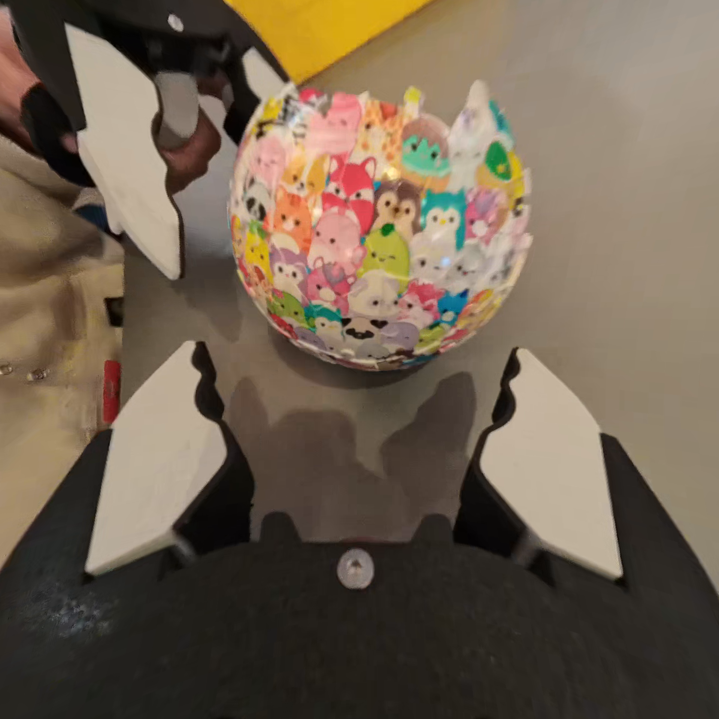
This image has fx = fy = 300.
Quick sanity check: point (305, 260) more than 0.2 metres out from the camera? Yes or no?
no

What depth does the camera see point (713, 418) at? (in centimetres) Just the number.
14.4

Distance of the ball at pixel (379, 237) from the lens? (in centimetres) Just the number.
8.6

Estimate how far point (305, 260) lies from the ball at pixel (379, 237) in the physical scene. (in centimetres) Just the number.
2.4

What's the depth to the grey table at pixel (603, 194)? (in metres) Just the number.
0.196

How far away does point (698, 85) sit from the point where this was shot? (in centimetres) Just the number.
20.3

